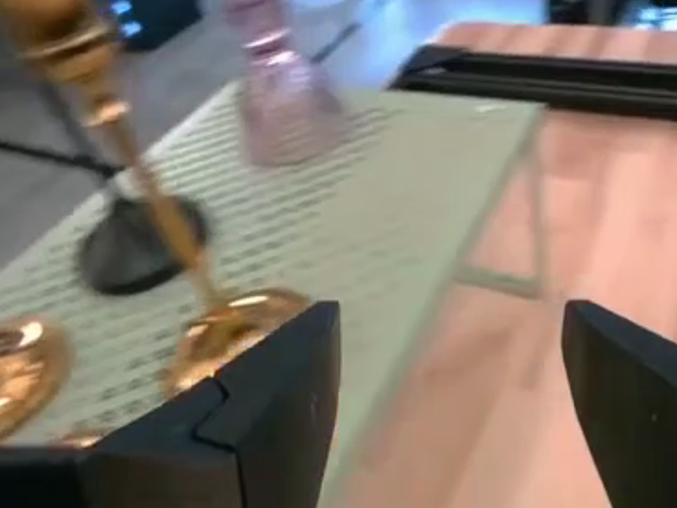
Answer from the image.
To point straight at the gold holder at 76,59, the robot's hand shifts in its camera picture up.
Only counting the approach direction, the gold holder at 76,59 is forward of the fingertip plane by 8.0 cm.
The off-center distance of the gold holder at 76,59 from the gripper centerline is 10.4 cm to the left.
